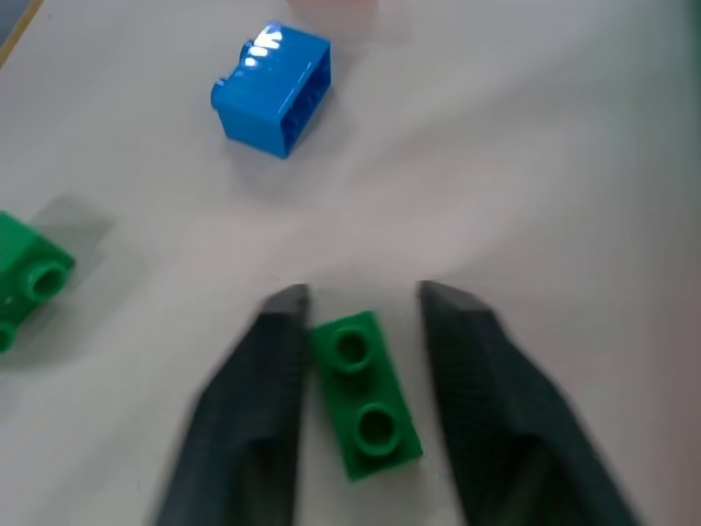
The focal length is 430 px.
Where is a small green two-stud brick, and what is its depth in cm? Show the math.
Position in the image: (366, 395)
Edges: (335, 320), (387, 468)
Span in pixels = √((387 − 335)² + (468 − 320)²) = 157 px
Actual span ≈ 3.3 cm
Depth = focal length × actual span / span in pixels = 430 × 3.3 / 157 = 9.0 cm
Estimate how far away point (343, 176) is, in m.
0.124
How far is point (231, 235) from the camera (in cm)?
11.9
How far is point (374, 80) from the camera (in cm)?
13.7
